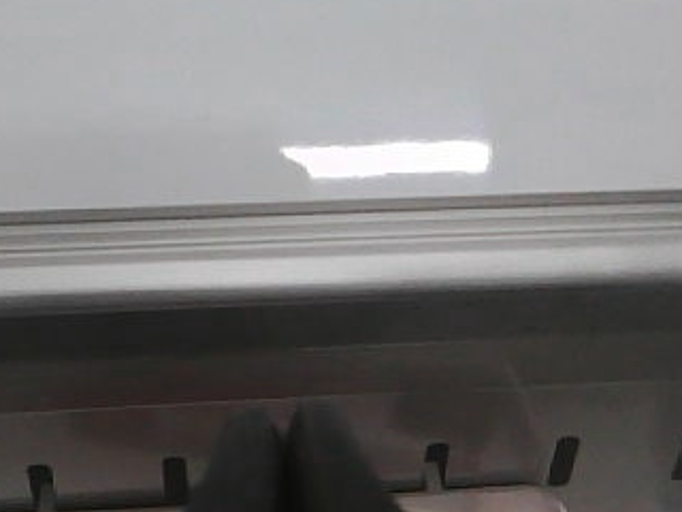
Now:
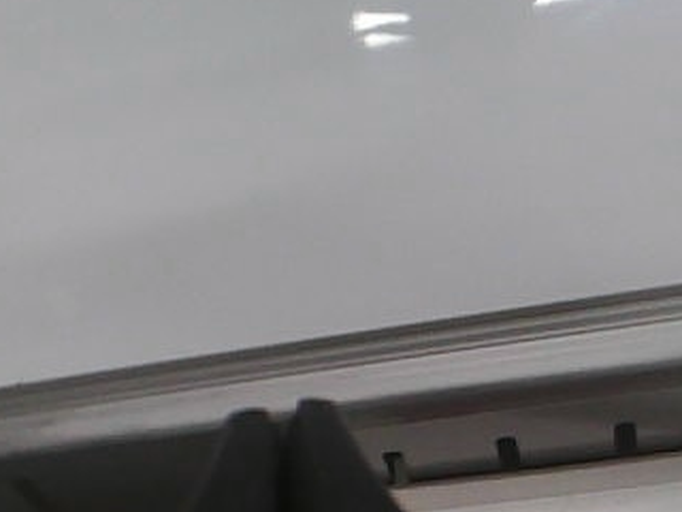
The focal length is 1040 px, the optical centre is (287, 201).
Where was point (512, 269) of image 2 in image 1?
[193, 163]
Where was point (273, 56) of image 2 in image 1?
out of view
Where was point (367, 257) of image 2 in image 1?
[22, 124]
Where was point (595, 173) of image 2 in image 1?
[300, 65]
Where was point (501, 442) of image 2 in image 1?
[168, 464]
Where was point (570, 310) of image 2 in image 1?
[251, 219]
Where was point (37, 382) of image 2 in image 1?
out of view
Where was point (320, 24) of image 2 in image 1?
out of view
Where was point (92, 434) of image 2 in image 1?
out of view
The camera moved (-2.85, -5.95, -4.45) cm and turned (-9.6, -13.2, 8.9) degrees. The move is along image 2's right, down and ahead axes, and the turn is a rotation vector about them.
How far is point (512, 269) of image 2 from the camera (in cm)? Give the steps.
Match in image 1: (193, 163)
Lens distortion: small
Corrected for the turn = (193, 163) rotated by (9.6, 13.2, -8.9) degrees = (415, -18)
Shift in y = -18 − 269 = -287 px
Pixels from centre = -18 − 201 = -219 px
Depth = (focal length × move down − pixels from centre × move ahead) / shift = (1040 × (-5.95) − (-219) × (-4.45)) / (-287) = (-6188 − 974.55) / (-287) = -7162.55 / (-287) = 25.0 cm
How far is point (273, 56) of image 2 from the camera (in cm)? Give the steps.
Match in image 1: out of view, so can't triangulate
Depth ≈ 24.9 cm
